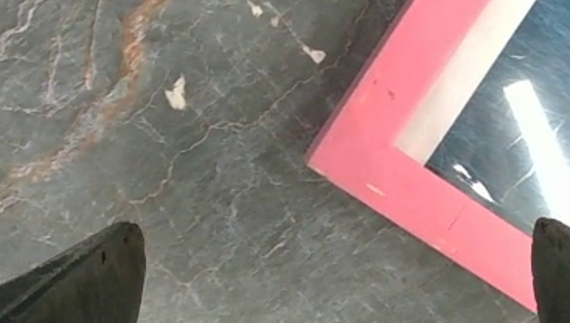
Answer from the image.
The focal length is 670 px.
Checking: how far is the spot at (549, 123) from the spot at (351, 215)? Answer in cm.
7.3 cm

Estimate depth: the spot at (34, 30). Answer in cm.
22.5 cm

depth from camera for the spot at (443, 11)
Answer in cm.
20.4 cm

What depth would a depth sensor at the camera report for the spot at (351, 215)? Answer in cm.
23.1 cm

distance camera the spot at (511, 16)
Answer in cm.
21.1 cm

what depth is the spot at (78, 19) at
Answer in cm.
22.4 cm

